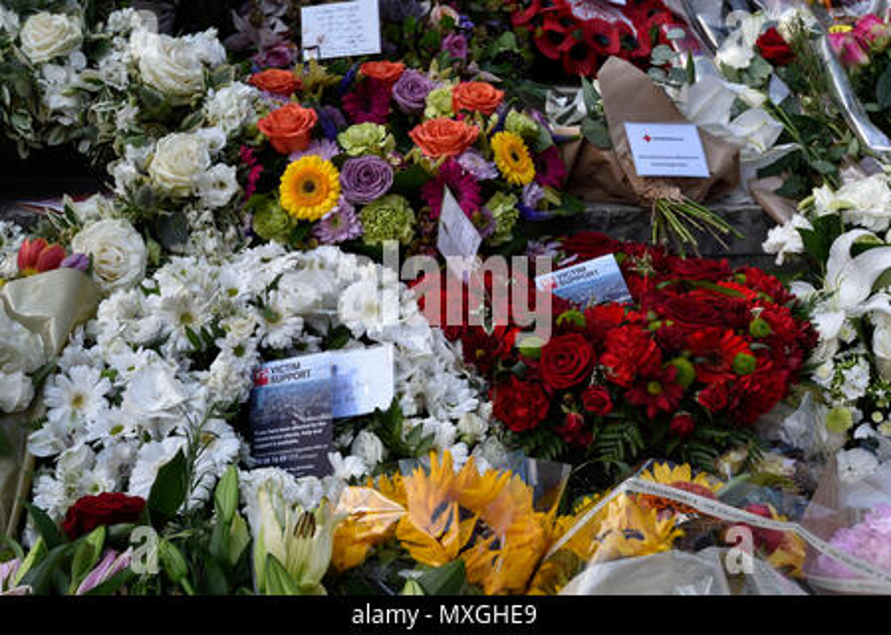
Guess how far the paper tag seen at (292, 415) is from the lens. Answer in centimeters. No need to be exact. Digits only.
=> 146
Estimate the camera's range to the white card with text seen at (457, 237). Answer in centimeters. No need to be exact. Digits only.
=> 176
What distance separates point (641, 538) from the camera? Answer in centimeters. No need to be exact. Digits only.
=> 109
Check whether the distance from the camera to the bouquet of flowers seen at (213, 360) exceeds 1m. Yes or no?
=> Yes
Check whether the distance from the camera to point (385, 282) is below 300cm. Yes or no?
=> Yes
